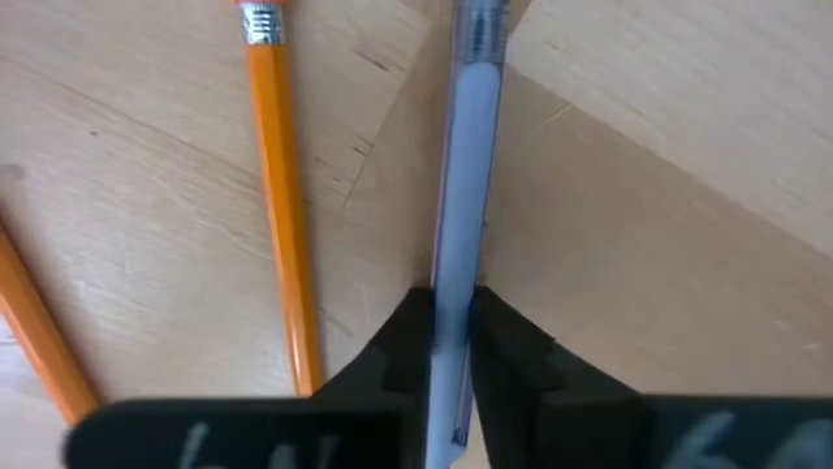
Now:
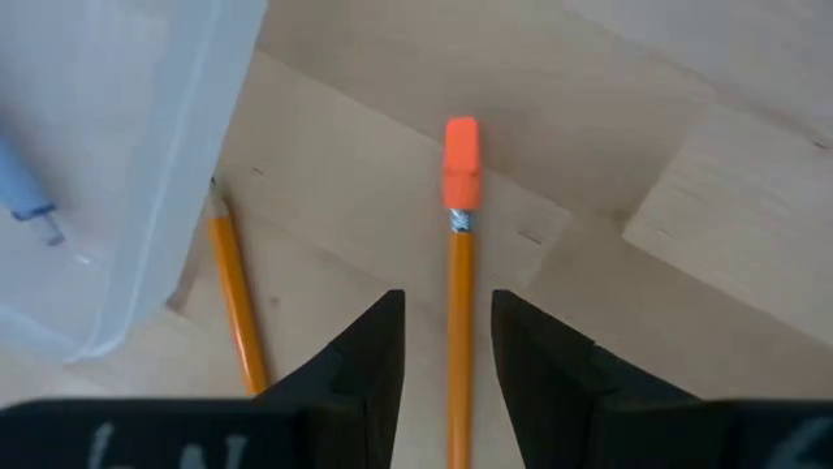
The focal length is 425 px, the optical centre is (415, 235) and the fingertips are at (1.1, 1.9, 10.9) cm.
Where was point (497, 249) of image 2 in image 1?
[324, 77]
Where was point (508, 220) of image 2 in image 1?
[336, 30]
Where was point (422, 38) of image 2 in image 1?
out of view
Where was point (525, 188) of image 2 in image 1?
out of view
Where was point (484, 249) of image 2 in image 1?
[304, 74]
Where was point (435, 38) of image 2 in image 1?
out of view
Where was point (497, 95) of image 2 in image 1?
out of view
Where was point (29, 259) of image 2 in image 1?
out of view
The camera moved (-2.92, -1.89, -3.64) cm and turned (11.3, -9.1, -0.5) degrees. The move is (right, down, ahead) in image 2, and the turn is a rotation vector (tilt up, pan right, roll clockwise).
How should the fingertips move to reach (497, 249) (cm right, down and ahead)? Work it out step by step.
Match in image 1: (324, 77)
Lens distortion: small
Without the rotation = (324, 77) rotated by (-11.3, 9.1, 0.5) degrees = (397, 169)
Parallax in x = 397 − 497 = -100 px
Pixels from centre = 397 − 415 = -18 px
Depth = (focal length × move right − pixels from centre × move ahead) / parallax = (425 × (-2.92) − (-18) × (-3.64)) / (-100) = (-1241 − 65.52) / (-100) = -1306.52 / (-100) = 13.1 cm
Right of the camera = (x − centre x) × depth / focal length = (497 − 415) × 13.1 / 425 = 2.5 cm
Down from the camera = (y − centre y) × depth / focal length = (249 − 235) × 13.1 / 425 = 0.4 cm
Offset = (right, down, depth) − fingertips = (2.5, 0.4, 13.1) − (1.1, 1.9, 10.9) = (1.4, -1.5, 2.2) cm
Is that point where the fingertips would close? no
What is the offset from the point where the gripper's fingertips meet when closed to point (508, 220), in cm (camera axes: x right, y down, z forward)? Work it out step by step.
Match in image 1: (336, 30)
Lens distortion: small
Without the rotation = (336, 30) rotated by (-11.3, 9.1, 0.5) degrees = (409, 128)
Parallax in x = 409 − 508 = -99 px
Pixels from centre = 409 − 415 = -6 px
Depth = (focal length × move right − pixels from centre × move ahead) / parallax = (425 × (-2.92) − (-6) × (-3.64)) / (-99) = (-1241 − 21.84) / (-99) = -1262.84 / (-99) = 12.8 cm
Right of the camera = (x − centre x) × depth / focal length = (508 − 415) × 12.8 / 425 = 2.8 cm
Down from the camera = (y − centre y) × depth / focal length = (220 − 235) × 12.8 / 425 = -0.5 cm
Offset = (right, down, depth) − fingertips = (2.8, -0.5, 12.8) − (1.1, 1.9, 10.9) = (1.7, -2.4, 1.9) cm
Is that point where the fingertips would close? no
